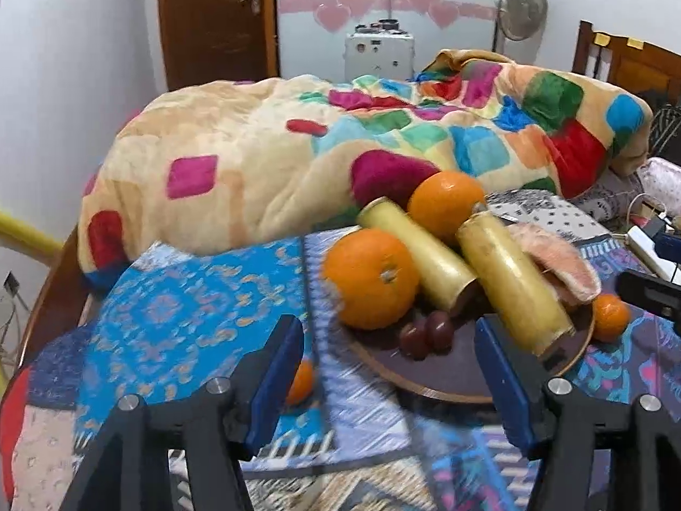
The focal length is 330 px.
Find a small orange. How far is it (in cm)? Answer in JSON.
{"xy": [444, 198], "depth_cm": 24.7}
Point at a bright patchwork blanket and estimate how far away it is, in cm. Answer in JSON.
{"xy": [217, 167], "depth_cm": 46.7}
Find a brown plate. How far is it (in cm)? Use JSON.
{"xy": [453, 376], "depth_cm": 18.2}
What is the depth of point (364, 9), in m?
1.638
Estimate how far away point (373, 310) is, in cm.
18.5
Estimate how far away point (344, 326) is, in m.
0.200
